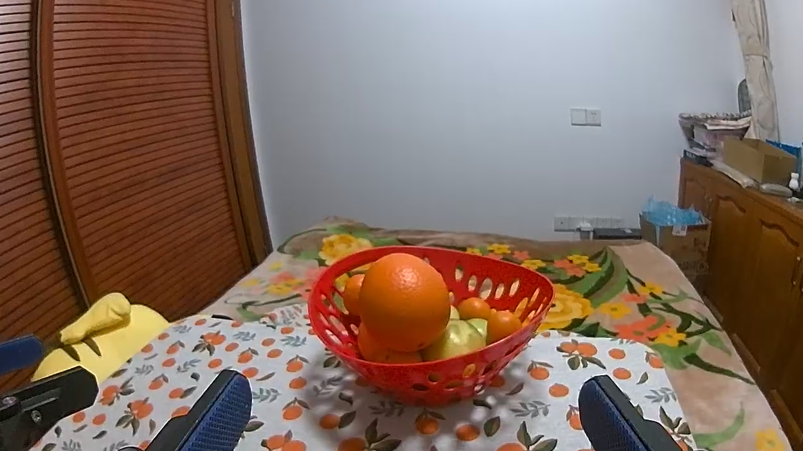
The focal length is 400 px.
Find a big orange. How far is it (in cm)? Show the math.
Location: (406, 302)
Opposite edges: (404, 253), (404, 351)
Span in pixels = 351 - 253 = 98 px
Physical span ≈ 8.2 cm
Distance from the camera = focal length · physical span / span in pixels = 400 · 8.2 / 98 = 33.5 cm
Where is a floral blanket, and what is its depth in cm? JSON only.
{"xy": [623, 291], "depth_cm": 105.3}
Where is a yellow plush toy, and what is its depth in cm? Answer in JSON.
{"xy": [112, 329], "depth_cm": 66.4}
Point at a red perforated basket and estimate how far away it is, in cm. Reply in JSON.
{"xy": [509, 285], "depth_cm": 44.3}
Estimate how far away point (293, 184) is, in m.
2.415
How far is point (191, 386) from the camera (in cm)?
40.5
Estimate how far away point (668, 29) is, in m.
1.570
